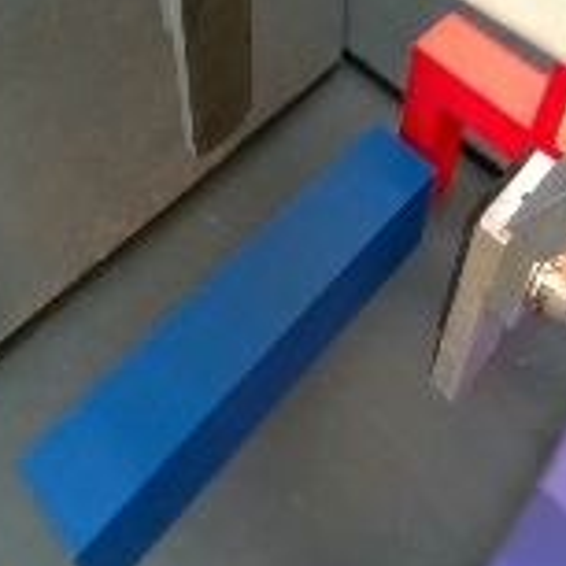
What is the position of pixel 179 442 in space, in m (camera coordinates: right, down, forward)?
(-0.036, 0.042, 0.202)

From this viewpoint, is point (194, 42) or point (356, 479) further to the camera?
point (356, 479)

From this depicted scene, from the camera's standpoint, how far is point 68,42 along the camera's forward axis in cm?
27.2

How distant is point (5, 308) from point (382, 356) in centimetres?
16.9

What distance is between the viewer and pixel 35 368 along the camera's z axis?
0.849ft

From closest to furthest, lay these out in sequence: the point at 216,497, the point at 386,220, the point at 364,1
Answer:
the point at 216,497 → the point at 386,220 → the point at 364,1

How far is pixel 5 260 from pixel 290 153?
15.5 centimetres

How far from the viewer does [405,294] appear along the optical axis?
0.932 ft

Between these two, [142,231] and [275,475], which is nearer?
[275,475]

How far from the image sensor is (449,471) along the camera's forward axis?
23.8cm

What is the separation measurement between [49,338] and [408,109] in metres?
0.189

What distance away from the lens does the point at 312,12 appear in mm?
338

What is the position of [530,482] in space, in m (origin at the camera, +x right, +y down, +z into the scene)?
(0.103, 0.063, 0.236)

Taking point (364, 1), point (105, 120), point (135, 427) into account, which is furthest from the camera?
point (364, 1)

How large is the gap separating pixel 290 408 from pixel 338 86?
176 mm

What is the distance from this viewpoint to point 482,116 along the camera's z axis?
0.844 feet

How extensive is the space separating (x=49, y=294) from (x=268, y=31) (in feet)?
0.507

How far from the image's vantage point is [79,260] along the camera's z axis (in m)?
0.273

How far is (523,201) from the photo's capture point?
0.114 metres

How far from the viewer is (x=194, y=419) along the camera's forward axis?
0.677 ft

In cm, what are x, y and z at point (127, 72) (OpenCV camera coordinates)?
(-7.5, -7.6, 28.8)

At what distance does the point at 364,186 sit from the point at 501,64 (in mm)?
73

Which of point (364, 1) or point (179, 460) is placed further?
point (364, 1)
